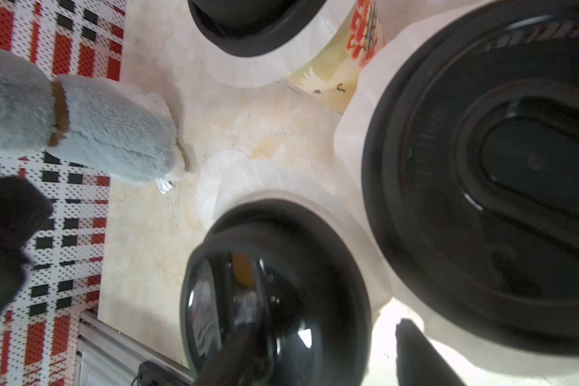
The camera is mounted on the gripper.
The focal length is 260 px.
To line the gripper up with the grey plush toy at [74, 128], it needs to move 30.8 cm left.
Depth-wise, along the approach, the grey plush toy at [74, 128] lies in front of the fingers by 24.9 cm.
